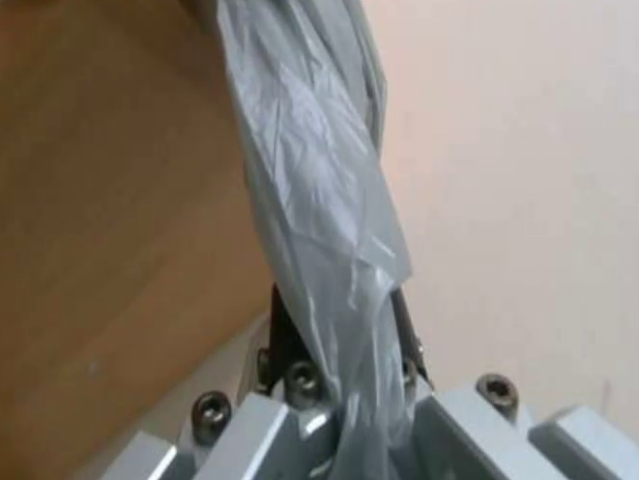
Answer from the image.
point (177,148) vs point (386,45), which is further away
point (386,45)
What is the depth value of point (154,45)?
11.9 cm
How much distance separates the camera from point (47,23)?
10.1 cm
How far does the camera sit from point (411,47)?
41.2 cm
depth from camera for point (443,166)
39.8 cm
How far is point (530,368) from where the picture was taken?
37.0 cm
